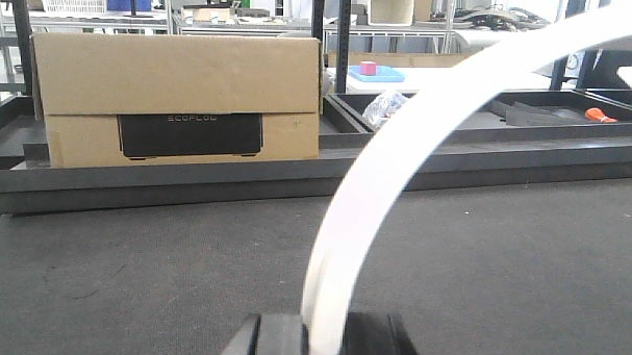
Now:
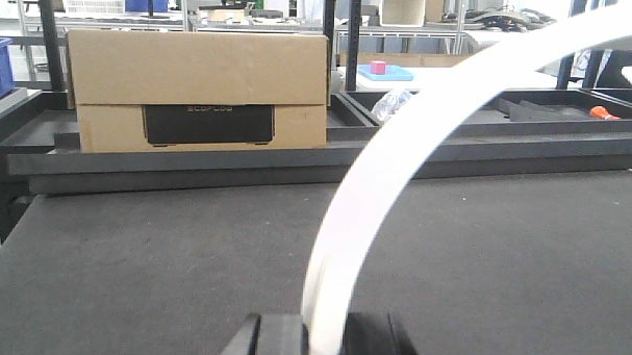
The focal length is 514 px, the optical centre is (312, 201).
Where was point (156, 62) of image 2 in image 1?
[132, 69]
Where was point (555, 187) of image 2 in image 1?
[561, 199]
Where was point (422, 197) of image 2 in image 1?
[420, 210]
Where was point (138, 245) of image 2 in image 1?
[113, 272]
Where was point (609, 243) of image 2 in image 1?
[625, 262]
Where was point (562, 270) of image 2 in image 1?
[579, 295]
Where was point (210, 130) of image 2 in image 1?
[193, 141]
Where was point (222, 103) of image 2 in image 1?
[205, 112]
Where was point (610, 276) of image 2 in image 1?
[631, 301]
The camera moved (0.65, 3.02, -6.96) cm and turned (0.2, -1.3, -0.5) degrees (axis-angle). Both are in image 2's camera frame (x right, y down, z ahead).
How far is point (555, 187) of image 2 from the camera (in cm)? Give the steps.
In image 1: (561, 199)
Lens distortion: small
Corrected for the turn = (561, 199) rotated by (-0.2, 1.3, 0.5) degrees = (576, 203)
Parallax in x = 576 - 555 = 21 px
Pixels from centre = 576 - 312 = 264 px
Depth = (focal length * move right - pixels from centre * move ahead) / parallax = (514 * 0.65 - 264 * (-6.96)) / 21 = (334.1 - (-1837.44)) / 21 = 2171.54 / 21 = 103.4 cm
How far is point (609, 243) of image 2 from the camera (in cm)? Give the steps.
In image 1: (625, 262)
Lens distortion: small
Corrected for the turn = (625, 262) rotated by (-0.2, 1.3, 0.5) degrees = (641, 268)
Parallax in x = 641 - 609 = 32 px
Pixels from centre = 641 - 312 = 329 px
Depth = (focal length * move right - pixels from centre * move ahead) / parallax = (514 * 0.65 - 329 * (-6.96)) / 32 = (334.1 - (-2289.84)) / 32 = 2623.94 / 32 = 82.0 cm
